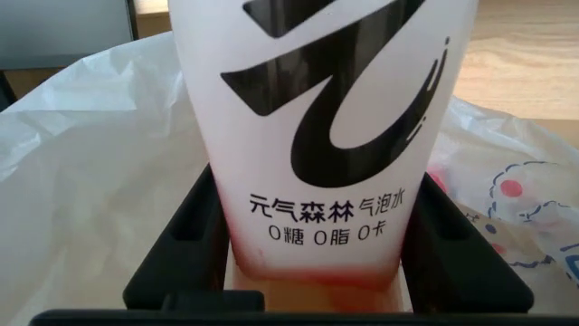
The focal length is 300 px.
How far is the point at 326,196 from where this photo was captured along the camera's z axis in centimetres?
6.8

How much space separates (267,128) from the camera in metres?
0.062

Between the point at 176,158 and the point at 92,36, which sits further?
the point at 92,36

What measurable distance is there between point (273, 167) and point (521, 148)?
0.610 feet

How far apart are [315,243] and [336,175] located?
0.021 m

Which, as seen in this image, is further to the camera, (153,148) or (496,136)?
(496,136)

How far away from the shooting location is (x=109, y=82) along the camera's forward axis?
0.348 ft

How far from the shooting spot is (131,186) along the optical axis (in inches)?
4.68

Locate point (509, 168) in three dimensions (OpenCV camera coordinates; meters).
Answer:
(0.139, 0.004, 0.185)

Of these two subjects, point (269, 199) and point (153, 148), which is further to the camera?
point (153, 148)

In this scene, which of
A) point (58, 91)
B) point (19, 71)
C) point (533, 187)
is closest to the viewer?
point (58, 91)

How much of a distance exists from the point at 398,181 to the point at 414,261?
33mm

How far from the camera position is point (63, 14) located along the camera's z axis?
370 millimetres

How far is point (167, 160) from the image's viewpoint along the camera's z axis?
133 mm

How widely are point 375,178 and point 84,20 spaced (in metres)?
0.446

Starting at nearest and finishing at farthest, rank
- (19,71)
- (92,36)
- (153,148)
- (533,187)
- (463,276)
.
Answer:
1. (463,276)
2. (153,148)
3. (533,187)
4. (92,36)
5. (19,71)

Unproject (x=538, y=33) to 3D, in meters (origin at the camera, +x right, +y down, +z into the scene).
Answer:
(0.297, -0.153, 0.350)

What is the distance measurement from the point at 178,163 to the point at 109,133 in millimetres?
39

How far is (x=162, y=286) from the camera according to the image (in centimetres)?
6.7

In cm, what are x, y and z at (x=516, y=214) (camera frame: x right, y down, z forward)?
(14.0, 3.1, 18.2)

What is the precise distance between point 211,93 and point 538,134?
201 mm

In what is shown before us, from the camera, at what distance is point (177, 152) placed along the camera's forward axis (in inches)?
5.37

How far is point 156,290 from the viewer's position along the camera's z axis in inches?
2.61
